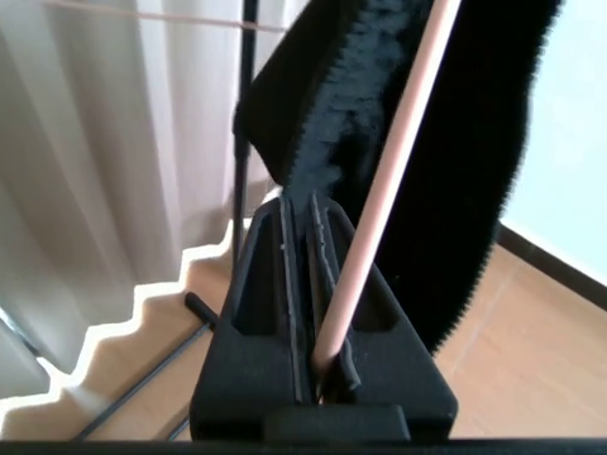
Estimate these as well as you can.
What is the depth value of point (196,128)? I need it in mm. 983 millimetres.
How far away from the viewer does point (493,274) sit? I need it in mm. 1567 millimetres.
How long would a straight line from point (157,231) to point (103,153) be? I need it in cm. 29.5 centimetres.
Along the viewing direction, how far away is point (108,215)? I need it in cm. 94.1 centimetres.
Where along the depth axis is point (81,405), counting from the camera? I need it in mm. 1038 millimetres.
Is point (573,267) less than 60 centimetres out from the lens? Nope.
